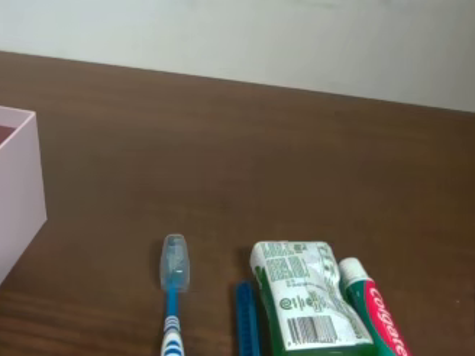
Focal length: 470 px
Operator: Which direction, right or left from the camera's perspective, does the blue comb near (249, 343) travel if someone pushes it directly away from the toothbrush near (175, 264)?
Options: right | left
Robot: right
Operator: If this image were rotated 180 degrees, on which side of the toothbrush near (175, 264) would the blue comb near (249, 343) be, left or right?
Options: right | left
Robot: left
